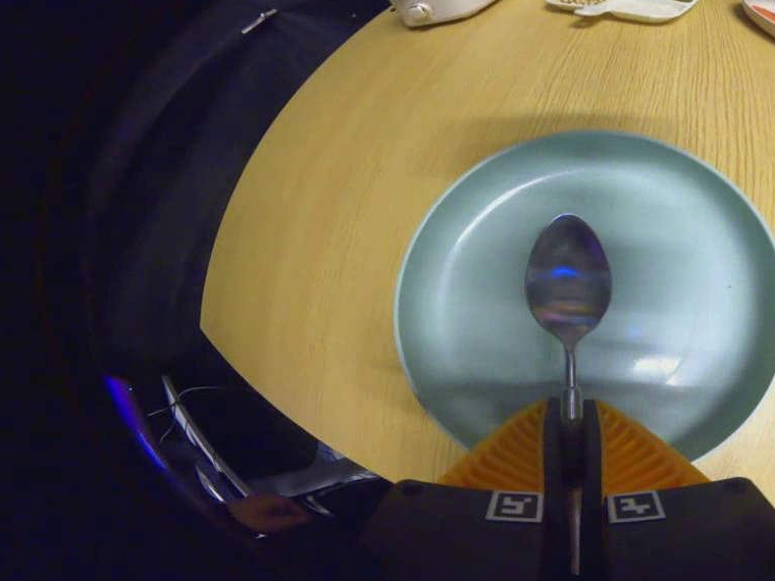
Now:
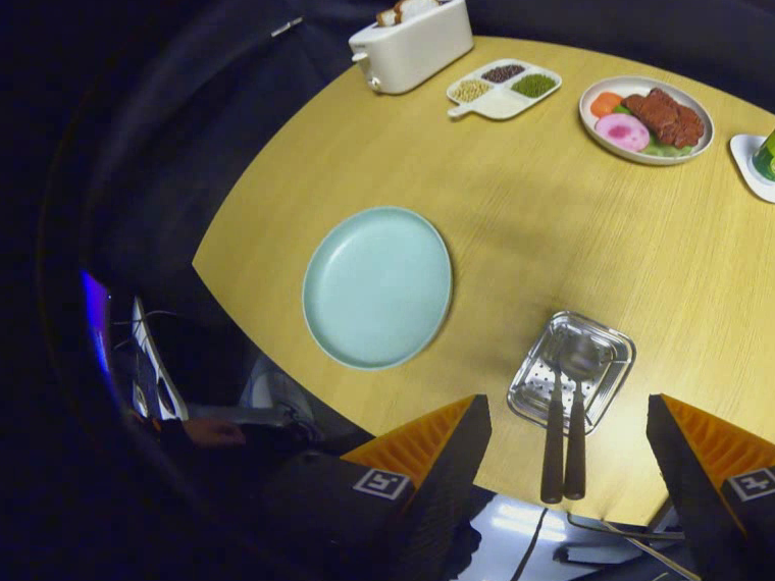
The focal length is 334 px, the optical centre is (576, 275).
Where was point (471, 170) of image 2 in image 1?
[665, 77]
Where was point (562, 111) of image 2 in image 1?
[725, 19]
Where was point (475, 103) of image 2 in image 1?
[605, 6]
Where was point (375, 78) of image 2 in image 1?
[422, 4]
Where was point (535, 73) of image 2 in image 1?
out of view
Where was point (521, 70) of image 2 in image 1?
out of view
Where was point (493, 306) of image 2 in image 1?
out of view
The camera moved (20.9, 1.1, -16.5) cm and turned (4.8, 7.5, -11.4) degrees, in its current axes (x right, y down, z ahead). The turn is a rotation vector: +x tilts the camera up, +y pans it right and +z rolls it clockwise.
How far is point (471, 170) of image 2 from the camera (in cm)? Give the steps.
In image 1: (665, 77)
Lens distortion: too large to triangulate
Estimated depth ~ 40.0 cm
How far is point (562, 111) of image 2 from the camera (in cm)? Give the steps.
In image 1: (725, 19)
Lens distortion: too large to triangulate
Estimated depth ~ 44.3 cm
